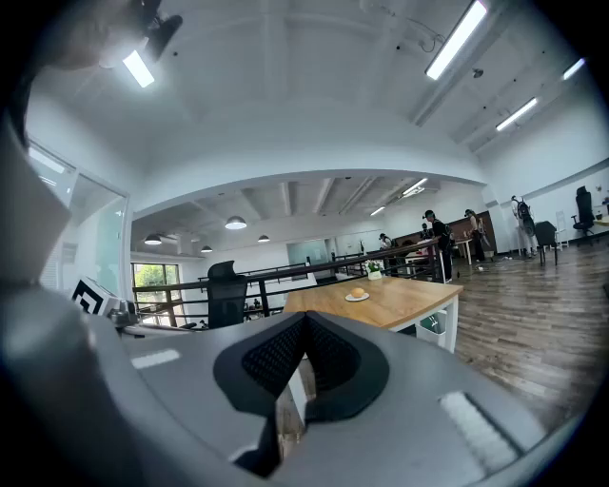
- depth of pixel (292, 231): 655 cm
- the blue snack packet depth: can't see any blue snack packet
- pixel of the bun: (358, 293)
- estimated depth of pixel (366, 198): 586 cm
